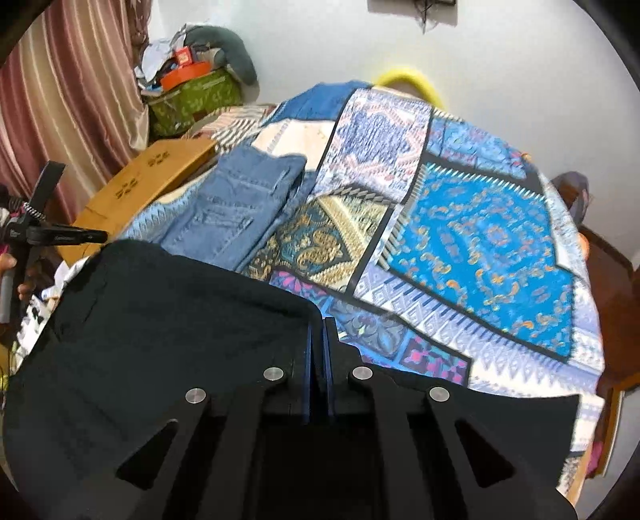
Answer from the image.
1. Pixel [471, 232] — depth?
25.2 centimeters
2. The green bag located at [191, 96] — depth?
98.4 centimeters
3. The patterned bedspread located at [480, 223] — depth?
26.2 centimeters
4. Pixel [231, 125] — depth?
73.0 centimeters
5. Pixel [329, 404] — depth?
6.6 centimeters
6. Pixel [389, 147] — depth?
37.3 centimeters
